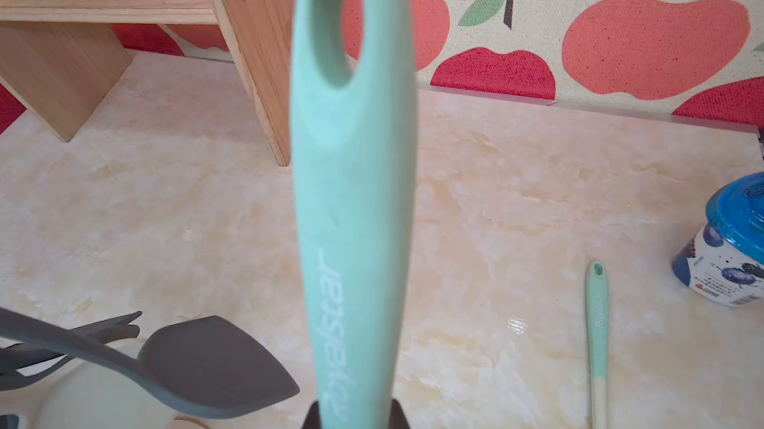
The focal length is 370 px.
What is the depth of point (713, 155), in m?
0.45
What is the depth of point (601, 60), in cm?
48.6
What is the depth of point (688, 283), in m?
0.37
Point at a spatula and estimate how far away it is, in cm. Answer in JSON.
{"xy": [353, 113], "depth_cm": 4.7}
